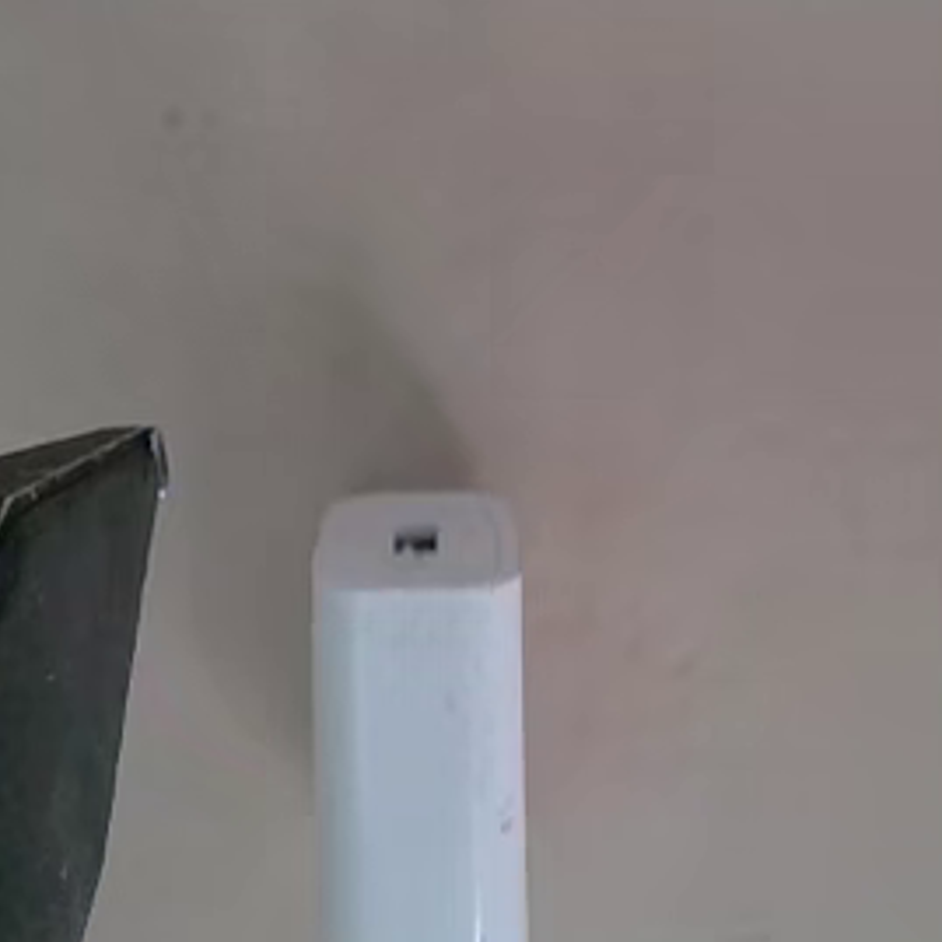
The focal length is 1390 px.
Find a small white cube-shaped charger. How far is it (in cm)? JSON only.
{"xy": [418, 737], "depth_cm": 12.9}
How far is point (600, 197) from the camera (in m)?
0.155
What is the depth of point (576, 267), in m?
0.155
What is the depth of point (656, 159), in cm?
15.5
